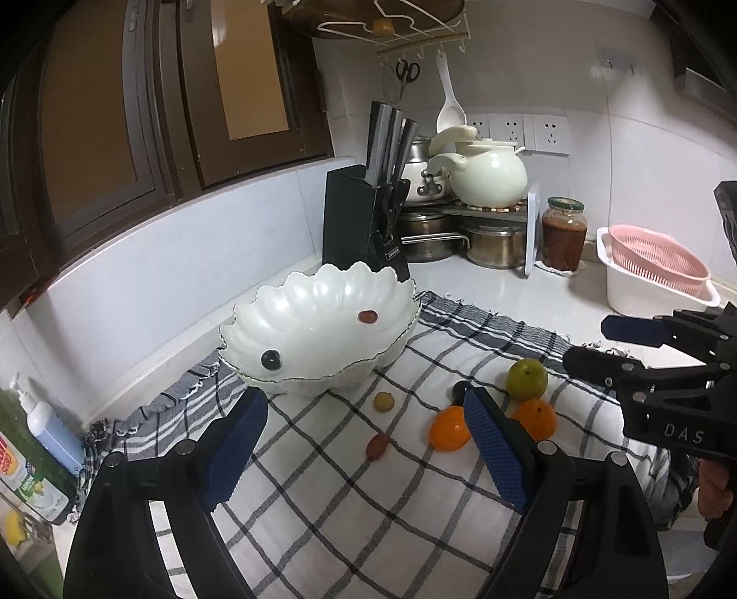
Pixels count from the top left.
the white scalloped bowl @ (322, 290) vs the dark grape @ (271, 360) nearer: the dark grape
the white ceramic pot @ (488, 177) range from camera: 16.6 in
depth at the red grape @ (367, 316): 17.1 in
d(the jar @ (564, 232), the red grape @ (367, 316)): 16.5 in
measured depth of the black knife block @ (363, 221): 17.5 in
